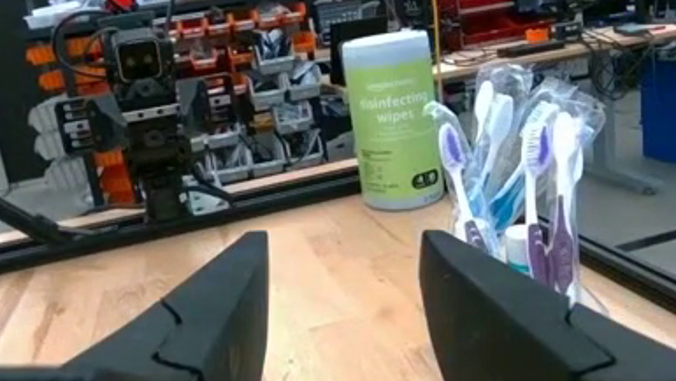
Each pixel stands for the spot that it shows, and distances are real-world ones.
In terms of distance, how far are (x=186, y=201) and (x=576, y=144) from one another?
0.559 metres

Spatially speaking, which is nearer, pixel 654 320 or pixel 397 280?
pixel 654 320

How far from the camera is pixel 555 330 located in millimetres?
70

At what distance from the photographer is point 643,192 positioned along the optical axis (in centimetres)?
293.2

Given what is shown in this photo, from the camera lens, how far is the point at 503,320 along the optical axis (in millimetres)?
76

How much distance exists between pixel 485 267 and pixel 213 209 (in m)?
0.699

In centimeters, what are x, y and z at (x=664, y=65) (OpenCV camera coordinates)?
(172.2, -66.6, 312.1)

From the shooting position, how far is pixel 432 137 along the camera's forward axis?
0.714 metres

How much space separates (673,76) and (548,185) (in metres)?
3.268

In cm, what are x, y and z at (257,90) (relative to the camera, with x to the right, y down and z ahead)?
(-34.2, -42.0, 234.6)

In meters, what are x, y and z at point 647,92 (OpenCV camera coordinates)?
(1.699, -0.549, 3.260)

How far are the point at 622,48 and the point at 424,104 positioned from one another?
2367mm

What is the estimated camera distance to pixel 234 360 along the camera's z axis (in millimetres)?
73

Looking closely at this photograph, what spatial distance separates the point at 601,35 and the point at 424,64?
8.195ft

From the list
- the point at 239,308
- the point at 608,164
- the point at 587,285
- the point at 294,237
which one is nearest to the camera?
the point at 239,308

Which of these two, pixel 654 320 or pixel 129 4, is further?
pixel 129 4

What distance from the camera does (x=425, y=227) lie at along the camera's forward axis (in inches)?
26.22

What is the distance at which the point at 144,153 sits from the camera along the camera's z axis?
0.709 meters

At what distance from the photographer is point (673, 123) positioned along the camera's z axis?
318.3cm

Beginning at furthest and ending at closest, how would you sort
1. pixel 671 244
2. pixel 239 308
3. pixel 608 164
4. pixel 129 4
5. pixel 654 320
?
1. pixel 608 164
2. pixel 671 244
3. pixel 129 4
4. pixel 654 320
5. pixel 239 308

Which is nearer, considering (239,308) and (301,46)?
(239,308)

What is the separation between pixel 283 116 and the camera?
2411 mm

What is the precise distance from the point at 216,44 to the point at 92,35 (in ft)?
1.972
